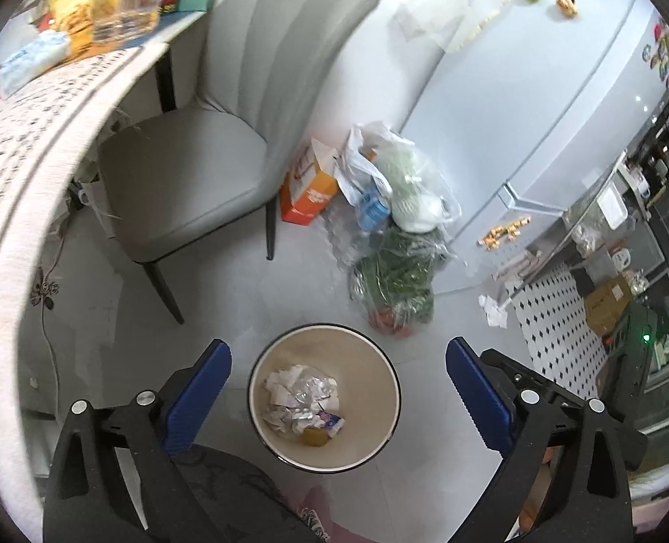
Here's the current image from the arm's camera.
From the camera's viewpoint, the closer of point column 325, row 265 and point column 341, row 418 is point column 341, row 418.
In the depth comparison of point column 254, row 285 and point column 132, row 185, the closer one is point column 132, row 185.
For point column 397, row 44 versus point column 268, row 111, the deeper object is point column 397, row 44.
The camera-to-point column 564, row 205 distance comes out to 27.0 inches.
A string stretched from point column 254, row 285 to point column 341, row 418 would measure 20.3 inches.
